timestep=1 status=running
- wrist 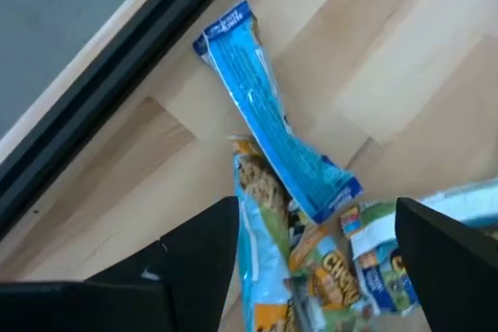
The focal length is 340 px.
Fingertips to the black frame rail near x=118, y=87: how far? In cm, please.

14.7 centimetres.

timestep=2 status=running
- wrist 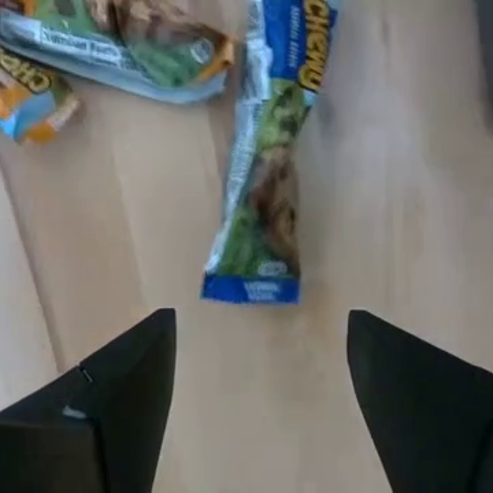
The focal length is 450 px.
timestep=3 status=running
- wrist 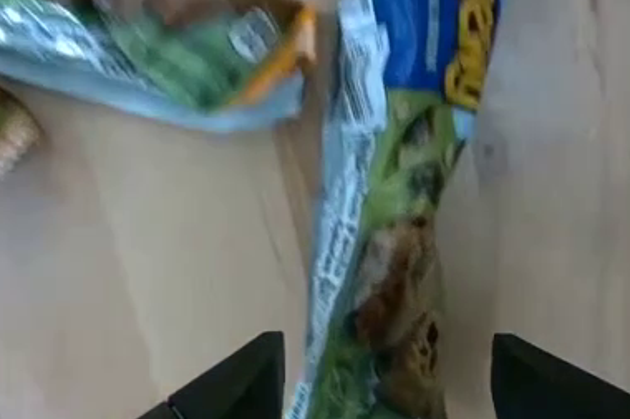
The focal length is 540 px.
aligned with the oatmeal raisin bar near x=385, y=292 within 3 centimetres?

Yes.

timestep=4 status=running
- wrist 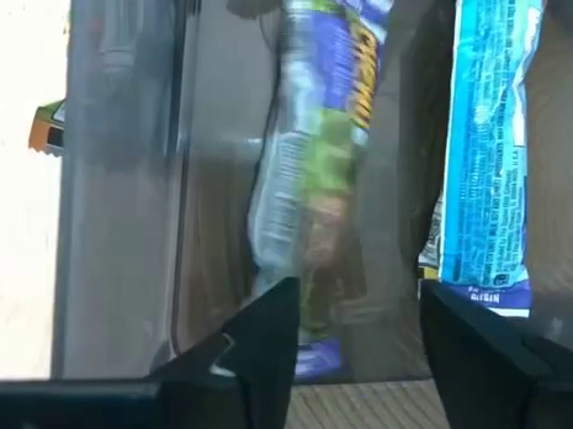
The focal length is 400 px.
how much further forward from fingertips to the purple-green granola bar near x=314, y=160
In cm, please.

2.6 centimetres.

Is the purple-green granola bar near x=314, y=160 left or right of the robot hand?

Left.

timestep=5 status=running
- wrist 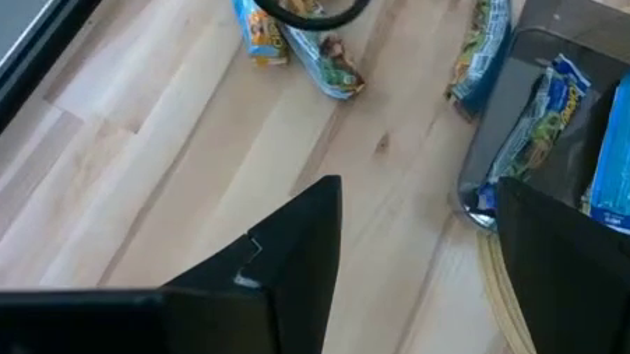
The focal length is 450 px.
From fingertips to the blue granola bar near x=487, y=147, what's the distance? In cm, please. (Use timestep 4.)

6.6 centimetres.

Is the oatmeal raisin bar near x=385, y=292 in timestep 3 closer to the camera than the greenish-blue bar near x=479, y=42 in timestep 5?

Yes.

